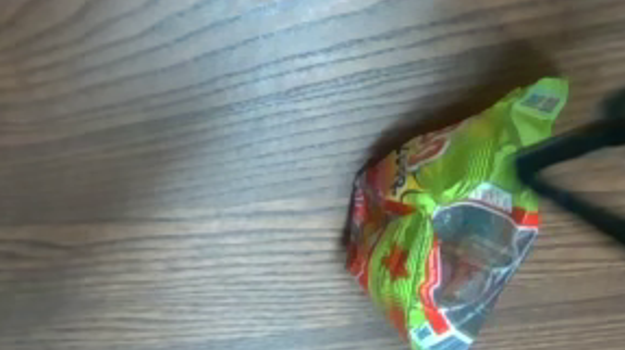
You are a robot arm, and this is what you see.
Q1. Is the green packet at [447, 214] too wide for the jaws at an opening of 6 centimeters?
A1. yes

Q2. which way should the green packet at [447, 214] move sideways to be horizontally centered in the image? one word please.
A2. left

